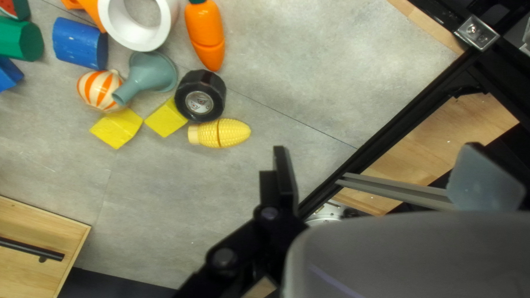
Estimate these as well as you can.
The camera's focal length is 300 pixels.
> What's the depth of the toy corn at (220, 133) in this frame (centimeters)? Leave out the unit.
36.2
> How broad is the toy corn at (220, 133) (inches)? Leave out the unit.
1.4
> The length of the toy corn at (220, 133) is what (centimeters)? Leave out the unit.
7.9
